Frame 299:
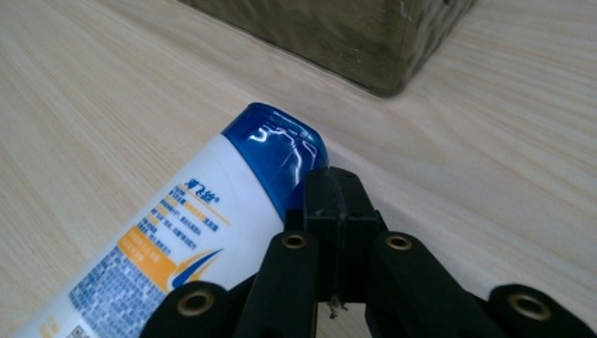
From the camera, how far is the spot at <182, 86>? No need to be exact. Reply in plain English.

Looking through the camera, the spot at <182, 86> is about 18 centimeters away.

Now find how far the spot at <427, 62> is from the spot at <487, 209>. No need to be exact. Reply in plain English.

The distance separating the spot at <487, 209> and the spot at <427, 62> is roughly 8 centimeters.

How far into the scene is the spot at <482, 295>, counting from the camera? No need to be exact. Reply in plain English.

Along the camera's viewing axis, the spot at <482, 295> is 11 centimeters out.

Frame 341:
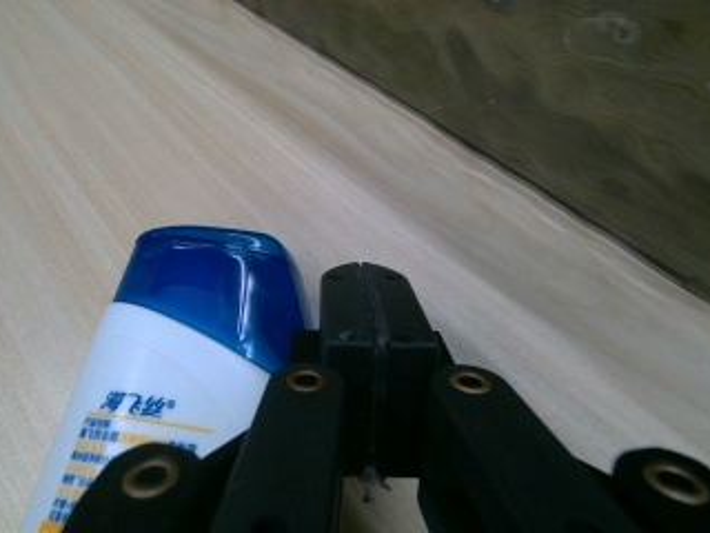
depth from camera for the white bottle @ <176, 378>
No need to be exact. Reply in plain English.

The white bottle @ <176, 378> is at a depth of 9 centimeters.

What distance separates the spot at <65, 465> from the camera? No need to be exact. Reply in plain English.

By my estimate, the spot at <65, 465> is 9 centimeters from the camera.

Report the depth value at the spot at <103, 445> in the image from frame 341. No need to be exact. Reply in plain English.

The distance between the lens and the spot at <103, 445> in the image from frame 341 is 8 centimeters.

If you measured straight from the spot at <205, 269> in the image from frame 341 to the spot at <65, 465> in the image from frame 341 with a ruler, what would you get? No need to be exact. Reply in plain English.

The spot at <65, 465> in the image from frame 341 lies at a distance from the spot at <205, 269> in the image from frame 341 of about 5 centimeters.

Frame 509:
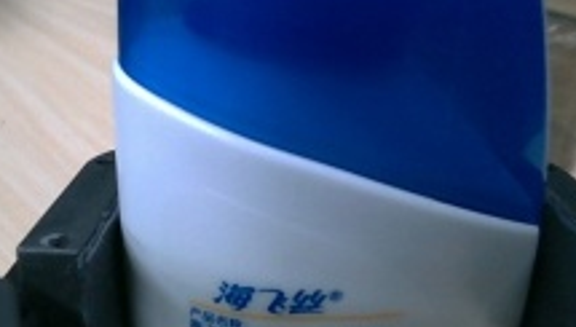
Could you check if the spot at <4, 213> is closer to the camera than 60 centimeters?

Yes.

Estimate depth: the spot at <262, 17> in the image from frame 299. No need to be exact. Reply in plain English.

The camera sees the spot at <262, 17> in the image from frame 299 at a depth of 17 centimeters.

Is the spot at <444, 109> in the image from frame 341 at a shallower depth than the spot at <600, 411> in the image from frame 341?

No.

